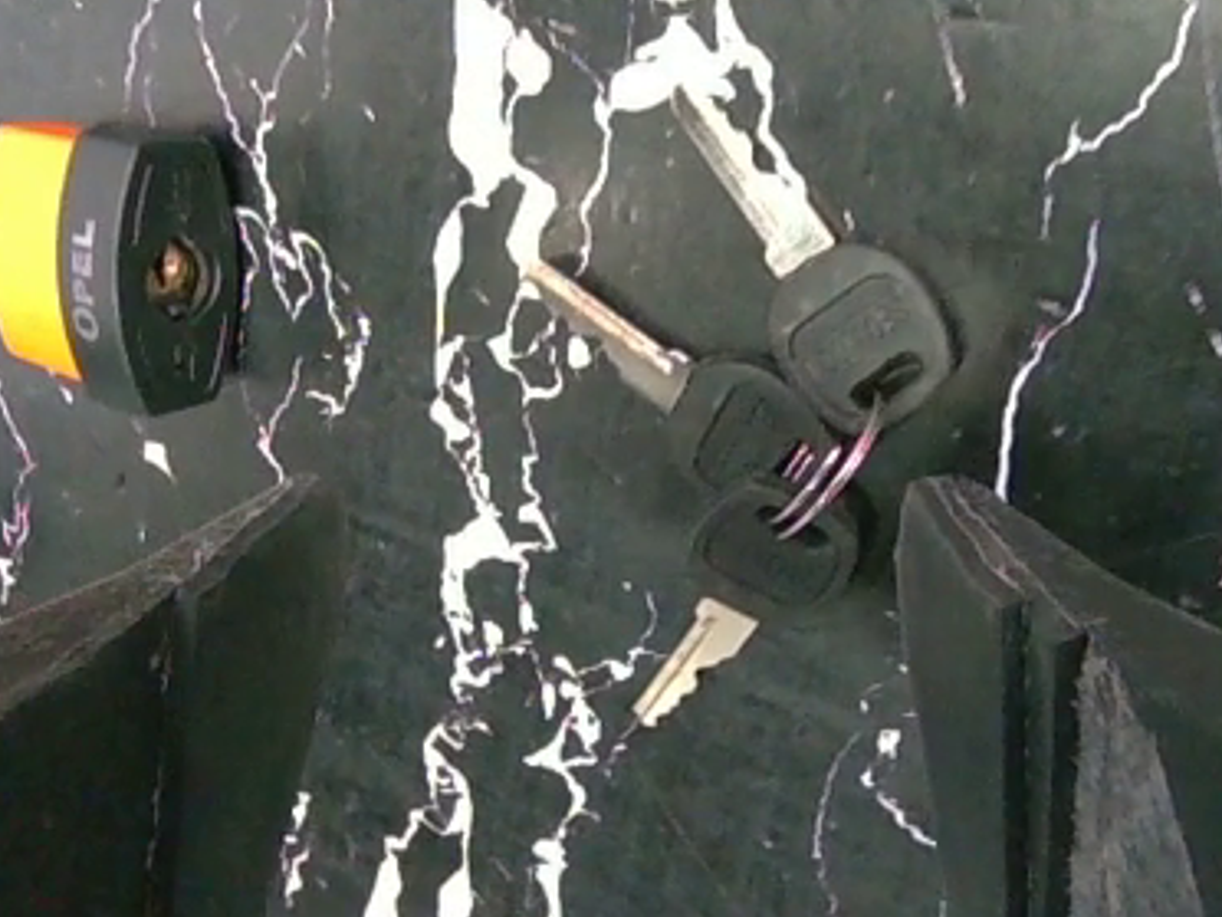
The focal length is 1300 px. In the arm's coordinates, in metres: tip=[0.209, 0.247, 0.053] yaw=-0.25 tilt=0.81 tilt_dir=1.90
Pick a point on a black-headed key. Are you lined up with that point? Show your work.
Black-headed key: at (859, 327)
Where the gripper would land if lowered straight down: (755, 425)
Gap right in the image ≈ 0.015 m
Gap up in the image ≈ 0.016 m
Image right, in the arm's axes = (cos(yaw), sin(yaw)) = (cos(-0.25), sin(-0.25)) = (0.969, -0.247)
Image up, in the arm's axes = (-sin(yaw), cos(yaw)) = (0.247, 0.969)
Move = gap right × image right + gap up × image up = 0.015 × (0.969, -0.247) + 0.016 × (0.247, 0.969) = (0.018, 0.012) m
Goal = tip + move = (0.209, 0.247) + (0.018, 0.012) = (0.227, 0.259) m
Distance to move = √(0.018² + 0.012²) = 0.022 m
Lined up (within 0.02 m)? 0.022 ≥ 0.02, so no
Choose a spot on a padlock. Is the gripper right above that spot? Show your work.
Padlock: at (100, 244)
Where the gripper would land if lowered straight down: (755, 425)
Gap right in the image ≈ -0.102 m
Gap up in the image ≈ 0.020 m
Image right, in the arm's axes = (cos(yaw), sin(yaw)) = (cos(-0.25), sin(-0.25)) = (0.969, -0.247)
Image up, in the arm's axes = (-sin(yaw), cos(yaw)) = (0.247, 0.969)
Move = gap right × image right + gap up × image up = -0.102 × (0.969, -0.247) + 0.020 × (0.247, 0.969) = (-0.094, 0.045) m
Goal = tip + move = (0.209, 0.247) + (-0.094, 0.045) = (0.115, 0.292) m
Distance to move = √((-0.094)² + 0.045²) = 0.104 m
Lined up (within 0.02 m)? 0.104 ≥ 0.02, so no
